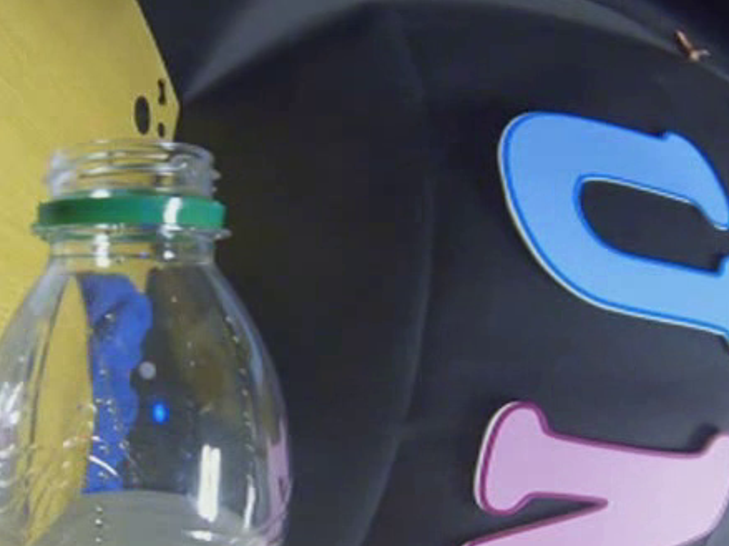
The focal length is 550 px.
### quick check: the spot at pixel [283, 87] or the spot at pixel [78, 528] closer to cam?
Between the spot at pixel [283, 87] and the spot at pixel [78, 528], the one closer to the camera is the spot at pixel [78, 528].

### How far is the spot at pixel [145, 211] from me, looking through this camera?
The z-distance from the camera to the spot at pixel [145, 211] is 8.6 cm.

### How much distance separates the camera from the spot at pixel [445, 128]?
Measured from the camera, the spot at pixel [445, 128] is 65.2 cm away.

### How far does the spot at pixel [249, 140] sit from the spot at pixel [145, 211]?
A string stretched from the spot at pixel [145, 211] to the spot at pixel [249, 140] would measure 60.3 cm.

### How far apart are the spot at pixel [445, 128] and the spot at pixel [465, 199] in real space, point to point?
The vector from the spot at pixel [445, 128] to the spot at pixel [465, 199] has a length of 9.8 cm.

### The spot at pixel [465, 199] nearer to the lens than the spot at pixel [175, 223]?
no

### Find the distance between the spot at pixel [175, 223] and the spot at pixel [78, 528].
A string stretched from the spot at pixel [175, 223] to the spot at pixel [78, 528] would measure 6.2 cm.

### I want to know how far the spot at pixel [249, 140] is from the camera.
Judging by eye, the spot at pixel [249, 140] is 65.6 cm from the camera.

